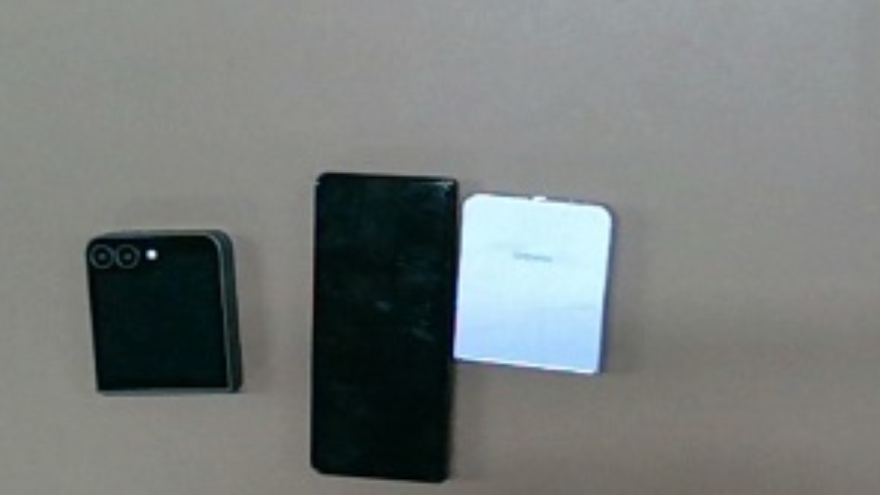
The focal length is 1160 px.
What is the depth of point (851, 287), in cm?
57.9
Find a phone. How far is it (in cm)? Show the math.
Pixel: (383, 228)
Edge pixels: (379, 474), (386, 176)
Apparent size = sqrt((386 - 379)^2 + (474 - 176)^2) = 298 px
Physical size ≈ 15.4 cm
Distance = focal length * physical size / apparent size = 1160 * 15.4 / 298 = 59.9 cm
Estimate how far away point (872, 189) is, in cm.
57.1
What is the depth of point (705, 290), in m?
0.58
